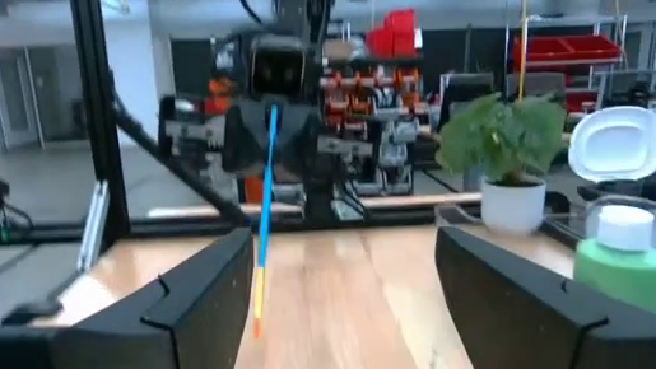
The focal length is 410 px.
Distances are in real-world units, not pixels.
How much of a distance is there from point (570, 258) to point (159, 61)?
529.7 cm

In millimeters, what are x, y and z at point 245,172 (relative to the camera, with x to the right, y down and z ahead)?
(-63, -9, 308)

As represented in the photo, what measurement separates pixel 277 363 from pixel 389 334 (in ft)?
0.40

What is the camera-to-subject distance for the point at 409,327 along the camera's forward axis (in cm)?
45.0

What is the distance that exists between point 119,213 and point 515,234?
0.67 meters

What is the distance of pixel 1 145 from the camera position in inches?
186.27

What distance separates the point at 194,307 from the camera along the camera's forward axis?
64 mm

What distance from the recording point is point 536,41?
174.89 inches

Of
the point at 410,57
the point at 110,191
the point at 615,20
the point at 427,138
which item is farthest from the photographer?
the point at 615,20

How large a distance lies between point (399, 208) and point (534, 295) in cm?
74.6

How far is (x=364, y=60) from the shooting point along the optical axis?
2.29 metres

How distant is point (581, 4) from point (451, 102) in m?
3.96

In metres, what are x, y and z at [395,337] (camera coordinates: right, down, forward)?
(0.069, 0.158, 0.433)

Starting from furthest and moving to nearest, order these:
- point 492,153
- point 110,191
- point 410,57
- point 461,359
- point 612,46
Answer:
point 612,46 > point 410,57 > point 110,191 > point 492,153 > point 461,359

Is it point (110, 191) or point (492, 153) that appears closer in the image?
point (492, 153)

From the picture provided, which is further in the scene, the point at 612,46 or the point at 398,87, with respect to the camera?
the point at 612,46

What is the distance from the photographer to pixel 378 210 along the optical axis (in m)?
0.79

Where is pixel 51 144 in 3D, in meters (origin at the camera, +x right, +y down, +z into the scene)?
(-3.461, -0.501, 4.910)

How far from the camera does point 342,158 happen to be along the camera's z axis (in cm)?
36.3

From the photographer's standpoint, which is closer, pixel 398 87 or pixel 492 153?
pixel 492 153

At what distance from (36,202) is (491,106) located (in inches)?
149.52

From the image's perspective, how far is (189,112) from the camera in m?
0.34

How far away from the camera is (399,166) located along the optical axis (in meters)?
2.43
